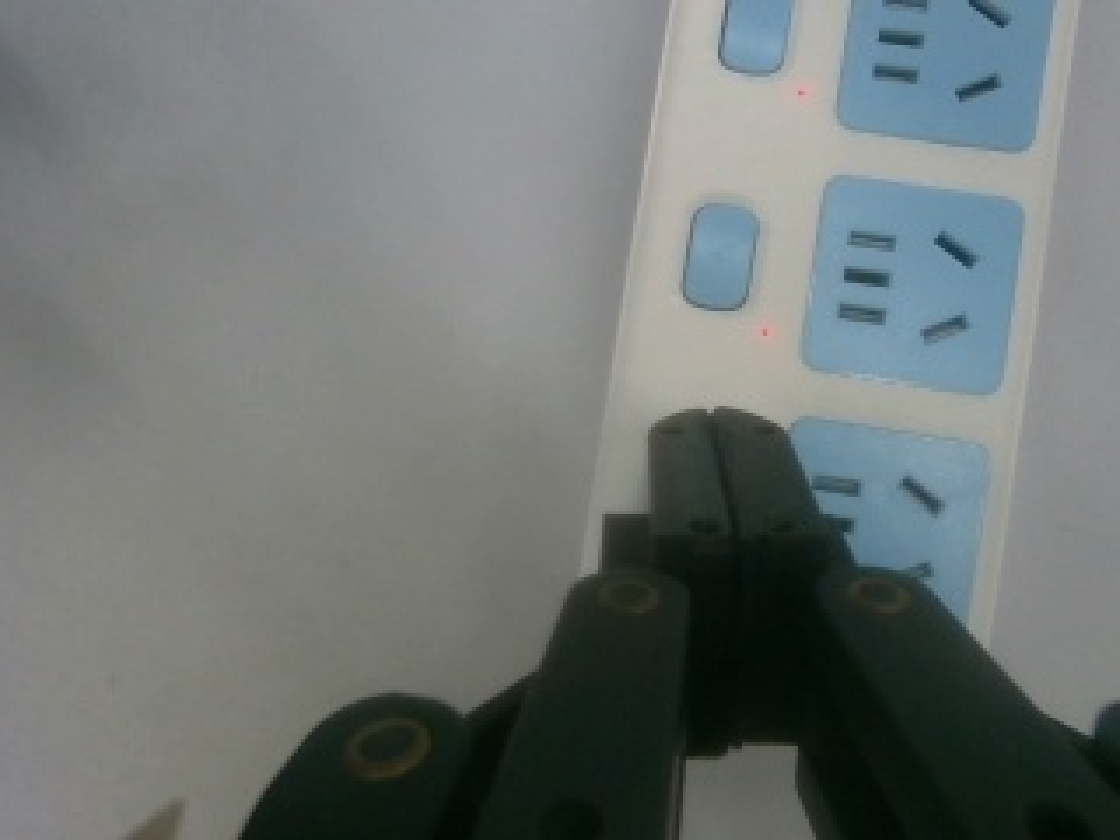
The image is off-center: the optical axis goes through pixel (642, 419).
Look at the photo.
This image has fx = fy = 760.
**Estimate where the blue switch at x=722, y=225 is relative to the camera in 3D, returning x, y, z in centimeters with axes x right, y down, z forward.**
(1.4, -3.4, 13.3)

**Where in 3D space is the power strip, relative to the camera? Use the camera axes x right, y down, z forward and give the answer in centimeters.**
(3.3, -2.1, 13.2)

